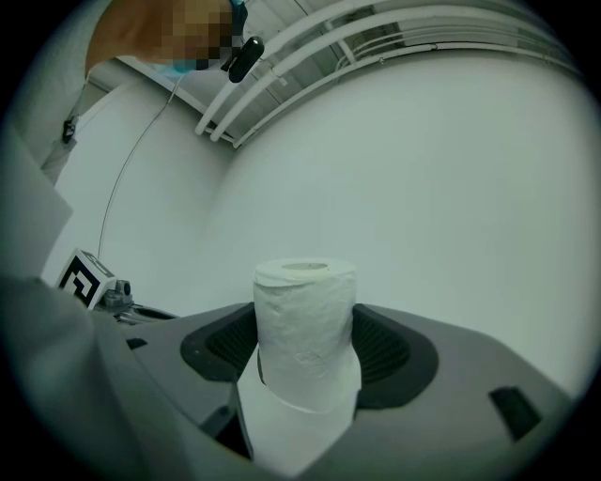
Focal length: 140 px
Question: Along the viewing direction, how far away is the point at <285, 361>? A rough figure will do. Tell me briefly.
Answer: It's about 7 cm away.

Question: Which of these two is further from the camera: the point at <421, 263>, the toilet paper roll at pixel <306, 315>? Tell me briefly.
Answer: The point at <421, 263> is more distant.

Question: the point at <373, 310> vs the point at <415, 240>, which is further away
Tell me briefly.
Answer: I think the point at <415, 240>.

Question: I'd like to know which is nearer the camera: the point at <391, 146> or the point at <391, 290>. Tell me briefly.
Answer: The nearer one is the point at <391, 290>.

